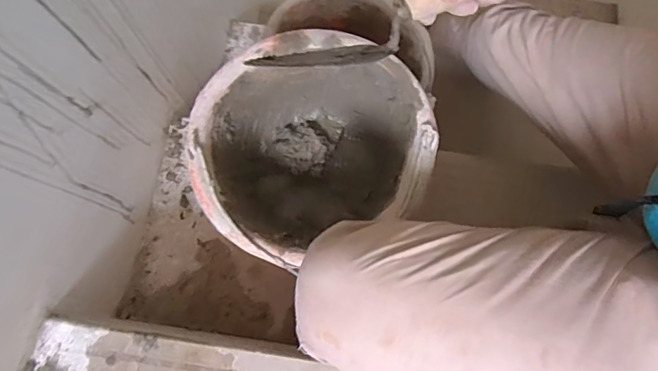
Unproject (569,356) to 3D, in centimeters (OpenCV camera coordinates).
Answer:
(16.7, 11.8, 32.7)

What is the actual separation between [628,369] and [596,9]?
1048mm

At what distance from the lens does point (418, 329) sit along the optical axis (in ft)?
1.13

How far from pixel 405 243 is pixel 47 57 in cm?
33.2

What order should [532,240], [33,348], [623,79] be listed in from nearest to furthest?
[532,240] → [33,348] → [623,79]

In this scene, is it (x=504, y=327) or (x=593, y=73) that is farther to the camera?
(x=593, y=73)

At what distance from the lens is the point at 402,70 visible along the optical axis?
0.50 metres

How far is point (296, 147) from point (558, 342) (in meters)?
0.37

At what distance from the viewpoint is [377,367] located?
35.1 centimetres

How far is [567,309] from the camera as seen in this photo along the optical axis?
0.33m

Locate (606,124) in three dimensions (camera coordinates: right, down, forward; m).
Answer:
(0.288, -0.063, 0.489)

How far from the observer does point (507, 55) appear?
0.58 m

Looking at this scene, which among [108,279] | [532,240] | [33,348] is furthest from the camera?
[108,279]

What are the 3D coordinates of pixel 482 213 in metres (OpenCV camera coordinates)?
(0.199, 0.036, 0.613)

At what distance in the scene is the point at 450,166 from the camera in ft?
2.09

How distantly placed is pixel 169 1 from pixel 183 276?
35.2 cm

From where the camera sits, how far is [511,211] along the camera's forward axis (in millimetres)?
610

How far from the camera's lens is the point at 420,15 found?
1.345 ft

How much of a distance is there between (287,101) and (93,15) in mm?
233

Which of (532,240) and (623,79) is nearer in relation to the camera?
(532,240)

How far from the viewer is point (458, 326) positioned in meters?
0.34

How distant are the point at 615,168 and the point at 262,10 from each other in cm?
82.6

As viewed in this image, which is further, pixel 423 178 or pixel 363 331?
pixel 423 178
